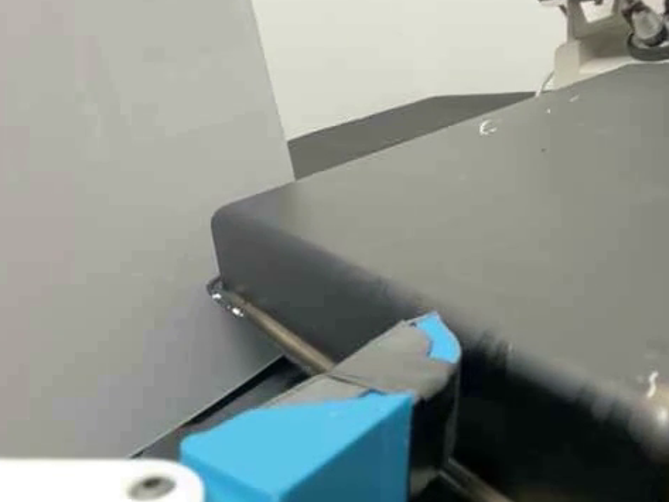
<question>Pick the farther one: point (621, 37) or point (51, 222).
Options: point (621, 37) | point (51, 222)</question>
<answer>point (621, 37)</answer>
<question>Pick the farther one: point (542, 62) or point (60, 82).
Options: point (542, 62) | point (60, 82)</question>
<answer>point (542, 62)</answer>
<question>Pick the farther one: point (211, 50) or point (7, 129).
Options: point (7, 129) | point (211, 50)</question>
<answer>point (211, 50)</answer>
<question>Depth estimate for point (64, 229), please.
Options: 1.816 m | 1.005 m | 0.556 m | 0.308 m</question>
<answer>0.308 m</answer>
